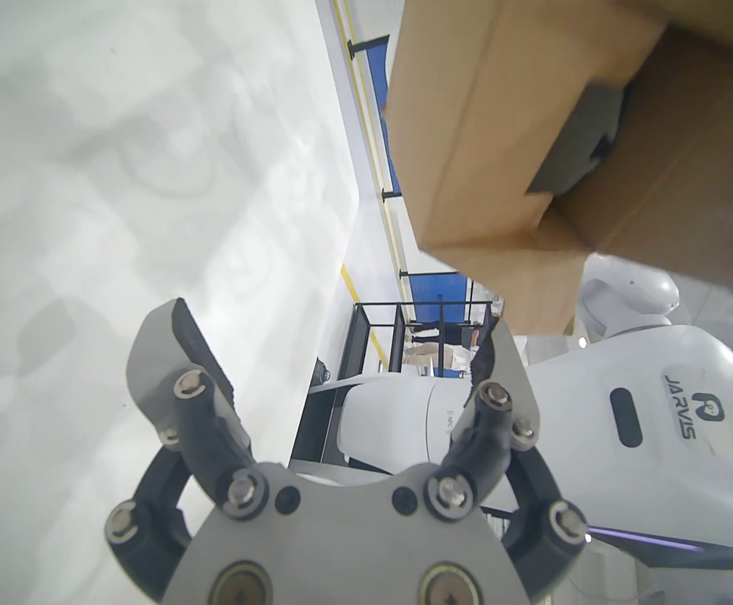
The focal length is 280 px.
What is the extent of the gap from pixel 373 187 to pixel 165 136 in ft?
10.50

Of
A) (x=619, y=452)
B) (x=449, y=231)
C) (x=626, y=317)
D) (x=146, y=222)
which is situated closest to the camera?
(x=449, y=231)

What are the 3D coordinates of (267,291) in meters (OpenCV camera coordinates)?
(-0.093, -0.018, 0.307)

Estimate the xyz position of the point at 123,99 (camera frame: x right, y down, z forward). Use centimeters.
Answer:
(-13.9, -12.8, 15.5)

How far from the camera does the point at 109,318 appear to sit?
0.15 metres

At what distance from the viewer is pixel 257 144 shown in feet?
0.93

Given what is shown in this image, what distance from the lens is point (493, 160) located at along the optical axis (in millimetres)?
85

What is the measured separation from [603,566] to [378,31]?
602.1 centimetres

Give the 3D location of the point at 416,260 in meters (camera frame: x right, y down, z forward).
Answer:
(0.946, -0.666, 3.906)

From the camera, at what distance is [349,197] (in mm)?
589

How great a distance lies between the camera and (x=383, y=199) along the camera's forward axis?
344.6cm

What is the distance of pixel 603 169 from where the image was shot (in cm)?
10.7

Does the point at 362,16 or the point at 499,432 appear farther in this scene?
the point at 362,16

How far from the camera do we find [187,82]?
7.77 inches

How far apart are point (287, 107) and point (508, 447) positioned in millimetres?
413

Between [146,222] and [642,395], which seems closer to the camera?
[146,222]

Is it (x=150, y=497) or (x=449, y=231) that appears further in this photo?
(x=449, y=231)

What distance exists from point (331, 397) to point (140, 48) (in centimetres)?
71.9

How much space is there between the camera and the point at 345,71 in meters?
2.37

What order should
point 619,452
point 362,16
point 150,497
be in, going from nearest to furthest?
point 150,497, point 619,452, point 362,16

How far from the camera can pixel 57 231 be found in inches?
5.06

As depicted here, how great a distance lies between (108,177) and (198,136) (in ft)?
0.29

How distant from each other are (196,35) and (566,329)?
0.33m
